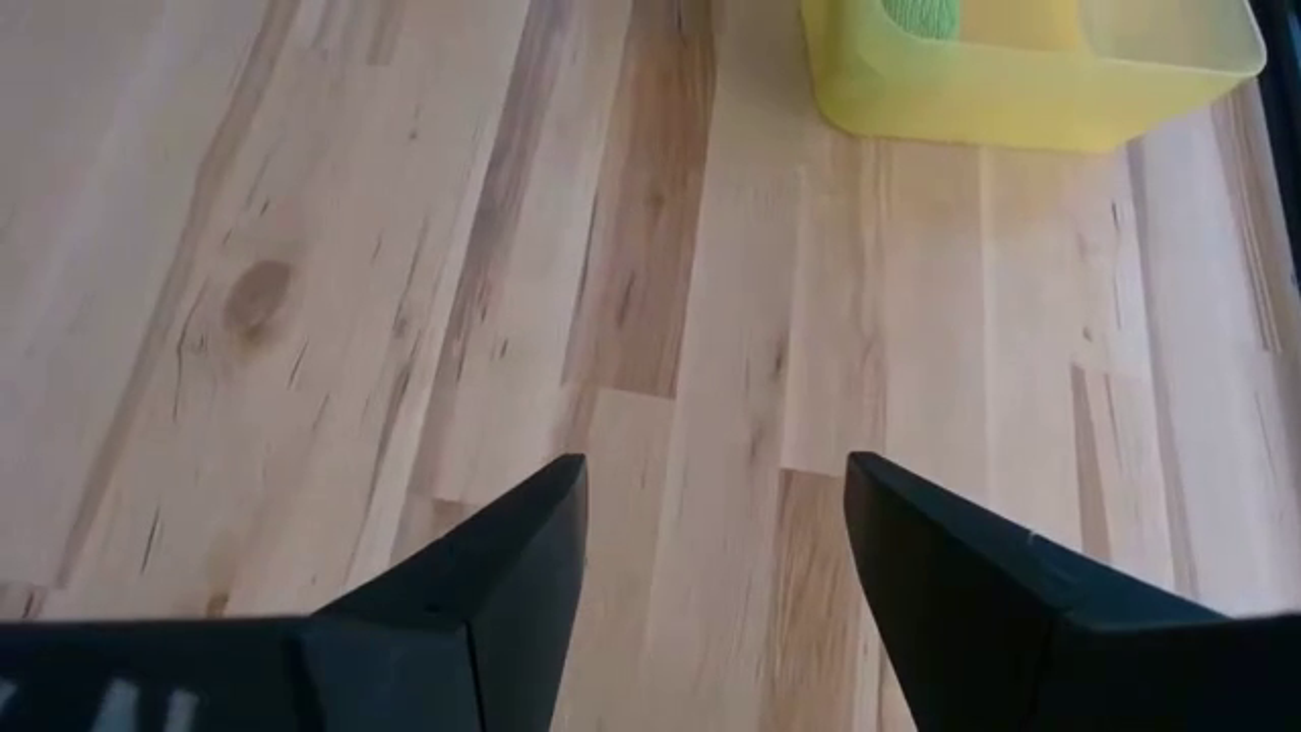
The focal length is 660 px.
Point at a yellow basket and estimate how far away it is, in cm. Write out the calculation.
Location: (1064, 74)
Opposite edges: (814, 75), (1255, 75)
Span in pixels = 1255 − 814 = 441 px
Physical span ≈ 19.6 cm
Distance from the camera = focal length × physical span / span in pixels = 660 × 19.6 / 441 = 29.3 cm
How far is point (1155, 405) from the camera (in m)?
0.305
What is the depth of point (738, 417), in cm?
26.0
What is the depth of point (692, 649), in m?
0.230
